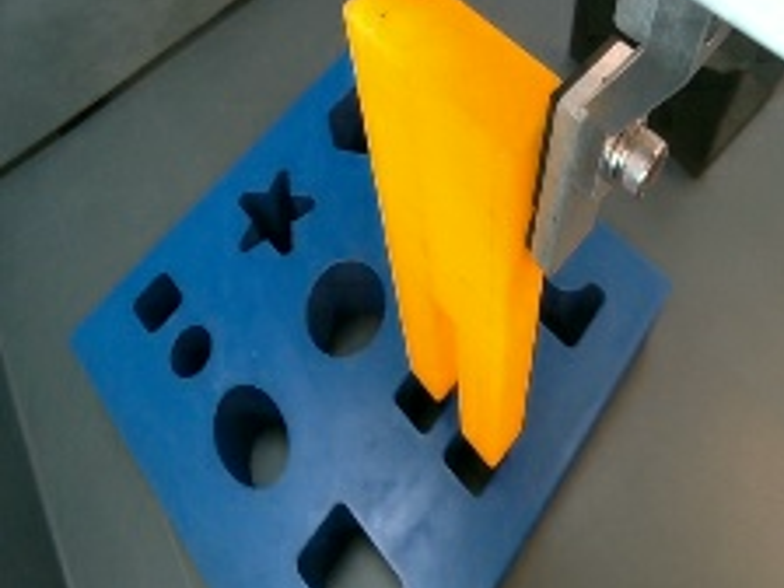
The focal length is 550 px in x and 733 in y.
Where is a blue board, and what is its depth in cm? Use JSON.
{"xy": [264, 330], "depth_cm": 28.6}
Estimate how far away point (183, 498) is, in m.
0.255
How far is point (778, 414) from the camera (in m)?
0.300
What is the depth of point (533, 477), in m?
0.248
